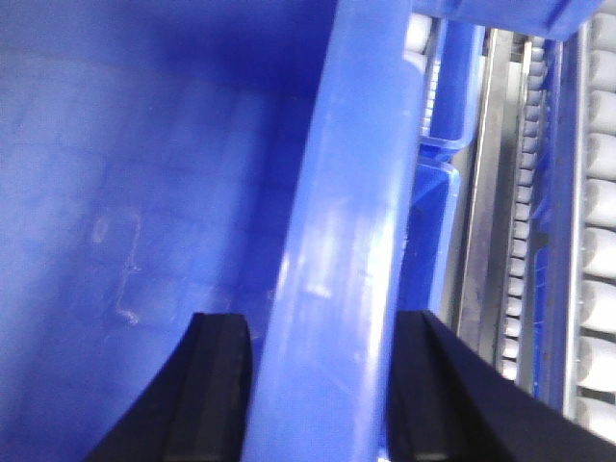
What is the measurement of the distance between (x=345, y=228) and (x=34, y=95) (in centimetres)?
27.5

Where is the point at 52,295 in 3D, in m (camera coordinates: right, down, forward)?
(-0.135, 0.043, 0.255)

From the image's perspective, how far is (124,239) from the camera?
26.5 centimetres

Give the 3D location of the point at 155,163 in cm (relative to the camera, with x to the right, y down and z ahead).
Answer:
(-8.9, -3.1, 28.0)

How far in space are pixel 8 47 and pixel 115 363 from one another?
0.208 meters

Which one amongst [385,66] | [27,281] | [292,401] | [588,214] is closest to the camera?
[292,401]

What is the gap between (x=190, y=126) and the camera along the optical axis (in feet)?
0.939

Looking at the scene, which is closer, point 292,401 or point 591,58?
point 292,401

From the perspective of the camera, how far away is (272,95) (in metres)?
0.291

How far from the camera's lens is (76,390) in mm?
241

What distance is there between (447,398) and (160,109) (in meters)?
0.251

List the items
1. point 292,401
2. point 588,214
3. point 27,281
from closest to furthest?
point 292,401
point 27,281
point 588,214

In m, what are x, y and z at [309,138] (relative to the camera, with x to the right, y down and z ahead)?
(0.001, -0.017, 0.107)

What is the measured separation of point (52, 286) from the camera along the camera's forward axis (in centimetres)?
25.6

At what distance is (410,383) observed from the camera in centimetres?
9.1

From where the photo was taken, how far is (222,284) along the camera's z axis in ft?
0.851

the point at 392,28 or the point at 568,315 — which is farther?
the point at 568,315

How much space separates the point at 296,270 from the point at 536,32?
31.5 cm

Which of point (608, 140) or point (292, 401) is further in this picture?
point (608, 140)

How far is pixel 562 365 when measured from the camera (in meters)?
0.278

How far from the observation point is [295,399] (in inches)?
3.26

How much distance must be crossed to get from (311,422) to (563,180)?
308mm
